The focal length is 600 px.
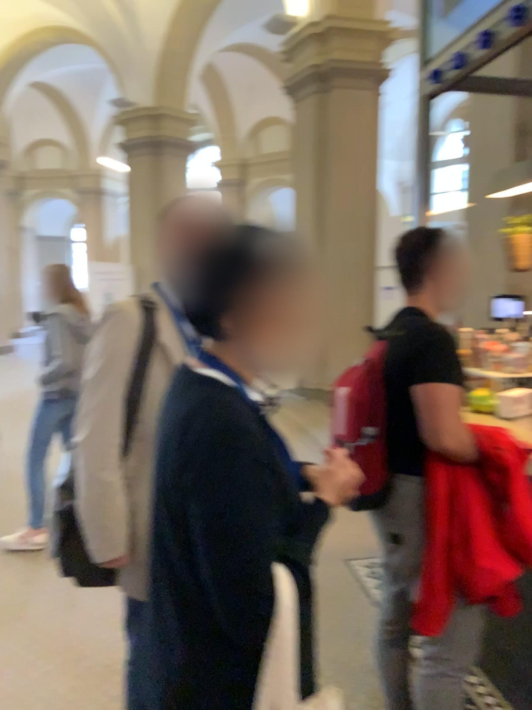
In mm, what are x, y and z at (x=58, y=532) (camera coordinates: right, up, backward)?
(-573, -492, -1634)

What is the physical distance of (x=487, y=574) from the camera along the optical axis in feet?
5.14

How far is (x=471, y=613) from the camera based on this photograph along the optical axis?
168 cm

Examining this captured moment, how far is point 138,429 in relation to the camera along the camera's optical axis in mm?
1514

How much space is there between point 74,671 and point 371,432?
1610mm

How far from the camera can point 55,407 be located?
3.49 m

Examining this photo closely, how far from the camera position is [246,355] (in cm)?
97

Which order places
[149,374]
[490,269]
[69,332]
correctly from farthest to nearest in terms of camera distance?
[490,269] > [69,332] > [149,374]

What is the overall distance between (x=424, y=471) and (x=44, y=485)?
2.50 metres

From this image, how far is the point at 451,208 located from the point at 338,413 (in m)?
2.57

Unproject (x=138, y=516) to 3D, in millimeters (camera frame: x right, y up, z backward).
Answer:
(-326, -413, -1512)

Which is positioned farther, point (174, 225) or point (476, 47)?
point (476, 47)

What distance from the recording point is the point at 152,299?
1565 millimetres

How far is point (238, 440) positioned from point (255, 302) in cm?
21

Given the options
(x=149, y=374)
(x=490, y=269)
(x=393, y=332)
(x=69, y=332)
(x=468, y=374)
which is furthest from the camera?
(x=490, y=269)

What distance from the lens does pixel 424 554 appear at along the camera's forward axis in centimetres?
164

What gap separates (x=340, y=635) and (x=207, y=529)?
2020 millimetres

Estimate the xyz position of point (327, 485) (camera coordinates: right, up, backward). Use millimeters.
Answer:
(107, -237, -1067)

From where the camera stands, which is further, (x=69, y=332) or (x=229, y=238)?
(x=69, y=332)

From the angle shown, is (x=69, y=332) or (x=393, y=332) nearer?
(x=393, y=332)

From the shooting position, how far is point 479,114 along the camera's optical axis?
3.71 meters

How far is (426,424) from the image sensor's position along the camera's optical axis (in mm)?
1600

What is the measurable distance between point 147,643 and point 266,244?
715mm
